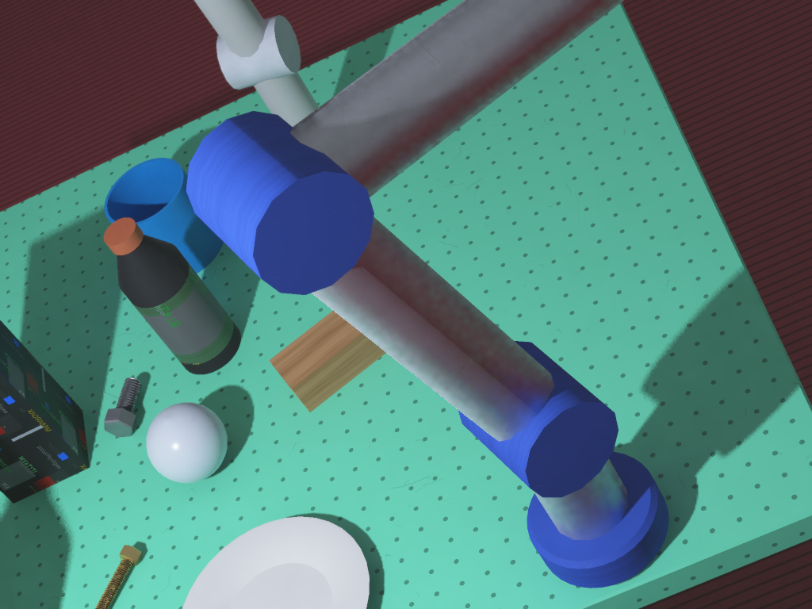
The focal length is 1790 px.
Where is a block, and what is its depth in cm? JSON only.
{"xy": [325, 359], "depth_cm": 147.3}
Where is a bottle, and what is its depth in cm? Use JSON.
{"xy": [172, 299], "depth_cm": 150.2}
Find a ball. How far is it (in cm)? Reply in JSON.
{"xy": [186, 442], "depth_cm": 144.6}
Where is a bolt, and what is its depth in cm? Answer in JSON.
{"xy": [119, 575], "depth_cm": 144.8}
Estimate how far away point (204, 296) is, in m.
1.532
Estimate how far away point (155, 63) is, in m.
3.020
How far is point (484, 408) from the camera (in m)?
1.131
